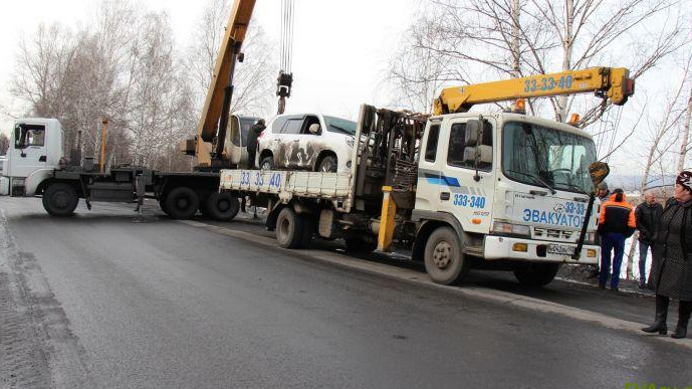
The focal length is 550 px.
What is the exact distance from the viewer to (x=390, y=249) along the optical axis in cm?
916

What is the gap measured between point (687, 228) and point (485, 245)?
2.42 m

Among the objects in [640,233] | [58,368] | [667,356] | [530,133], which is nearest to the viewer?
[58,368]

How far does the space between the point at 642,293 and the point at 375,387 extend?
7052 millimetres

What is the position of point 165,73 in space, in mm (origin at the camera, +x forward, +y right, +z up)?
(36542, -12081, 8052)

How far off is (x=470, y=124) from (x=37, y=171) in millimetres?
13075

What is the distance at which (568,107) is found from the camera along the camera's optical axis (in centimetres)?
1177

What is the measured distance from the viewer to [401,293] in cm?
733

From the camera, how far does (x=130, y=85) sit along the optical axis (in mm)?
36671

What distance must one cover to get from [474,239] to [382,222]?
1.68 meters

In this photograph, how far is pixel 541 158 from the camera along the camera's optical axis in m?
7.72

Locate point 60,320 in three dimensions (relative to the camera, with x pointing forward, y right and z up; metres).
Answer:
(5.20, -2.72, -1.20)

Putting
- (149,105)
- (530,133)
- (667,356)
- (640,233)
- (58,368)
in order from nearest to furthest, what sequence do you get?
(58,368) < (667,356) < (530,133) < (640,233) < (149,105)

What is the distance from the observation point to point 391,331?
17.6 ft

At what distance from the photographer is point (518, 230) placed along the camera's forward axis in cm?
744

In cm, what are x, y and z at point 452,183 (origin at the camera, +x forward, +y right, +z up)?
(808, 155, 16)

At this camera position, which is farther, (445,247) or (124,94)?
(124,94)

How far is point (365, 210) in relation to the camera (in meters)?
9.94

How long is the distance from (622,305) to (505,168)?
2622mm

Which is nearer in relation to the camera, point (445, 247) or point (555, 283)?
point (445, 247)

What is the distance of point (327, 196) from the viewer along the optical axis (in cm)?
1010

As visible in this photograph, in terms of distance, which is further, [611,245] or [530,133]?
[611,245]

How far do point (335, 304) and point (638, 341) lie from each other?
3.15m
